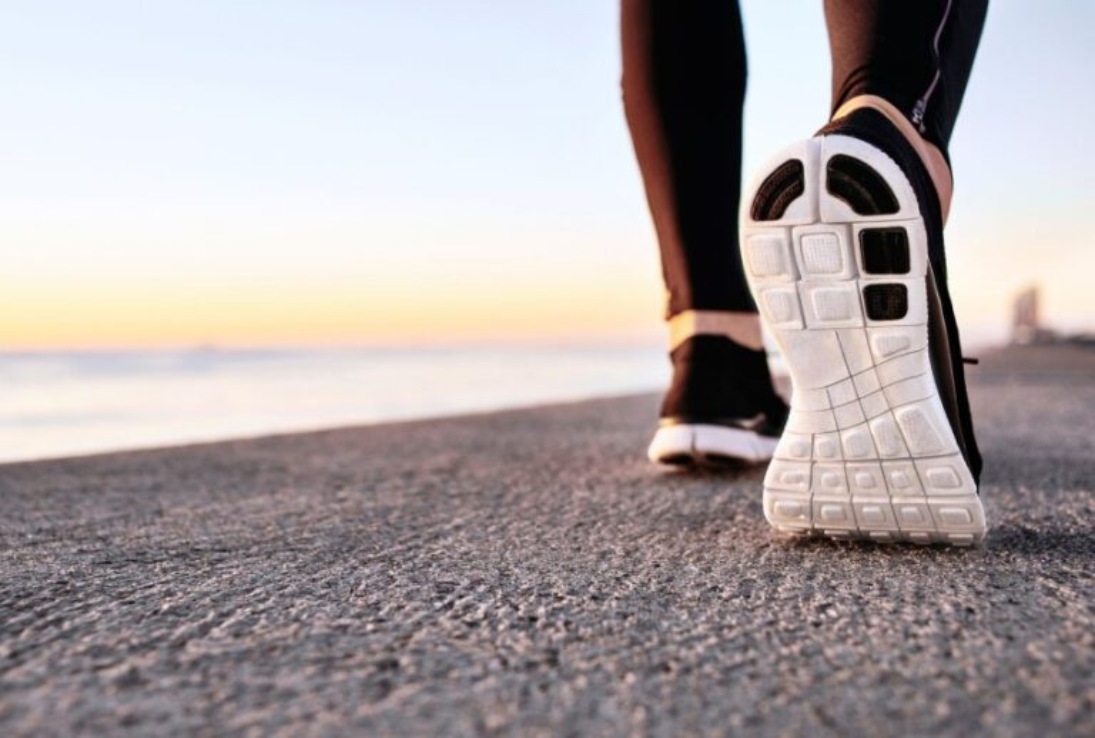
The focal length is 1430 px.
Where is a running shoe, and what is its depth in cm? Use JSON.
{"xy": [861, 339], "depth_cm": 66.4}
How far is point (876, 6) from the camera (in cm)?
71.3
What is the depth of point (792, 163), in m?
0.658
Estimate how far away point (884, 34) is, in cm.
70.9
